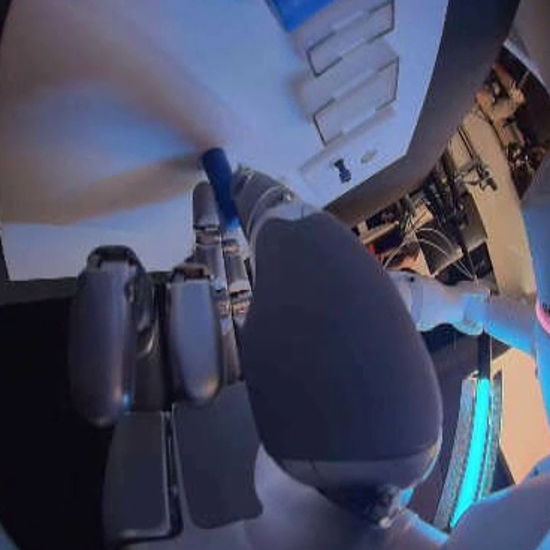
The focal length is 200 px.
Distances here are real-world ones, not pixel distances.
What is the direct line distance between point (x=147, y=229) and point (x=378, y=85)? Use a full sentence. Between point (x=147, y=229) and point (x=378, y=85), the distance is 21.6 cm.
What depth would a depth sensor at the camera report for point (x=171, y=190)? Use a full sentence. The depth at point (x=171, y=190) is 14.2 cm.
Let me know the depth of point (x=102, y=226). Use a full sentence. The range from the camera to point (x=102, y=226) is 12.9 cm.
